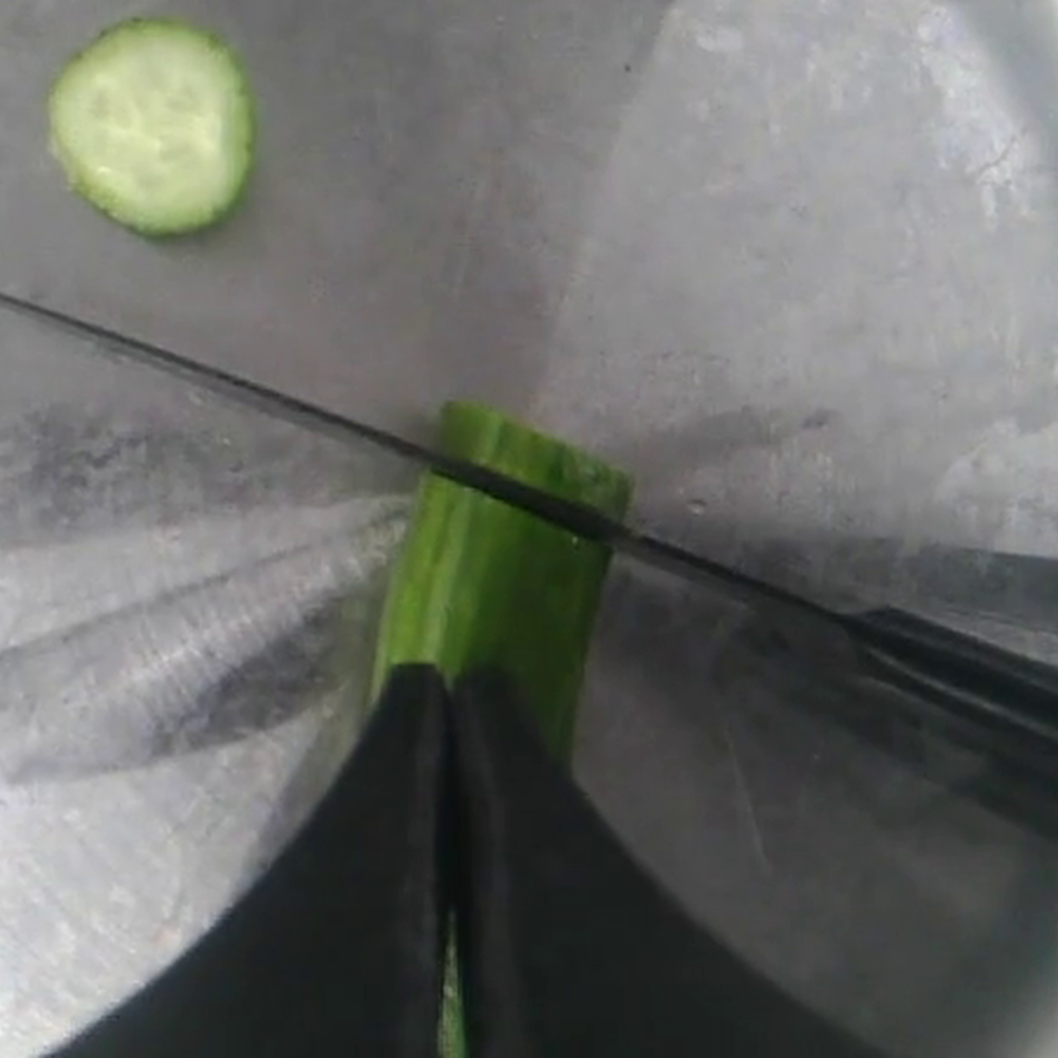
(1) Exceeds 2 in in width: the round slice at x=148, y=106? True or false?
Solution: False.
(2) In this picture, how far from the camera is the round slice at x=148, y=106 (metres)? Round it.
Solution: Approximately 0.14 m.
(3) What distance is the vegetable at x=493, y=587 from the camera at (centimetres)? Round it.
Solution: Approximately 13 cm.
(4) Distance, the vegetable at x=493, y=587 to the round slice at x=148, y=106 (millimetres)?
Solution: Estimated: 70 mm.
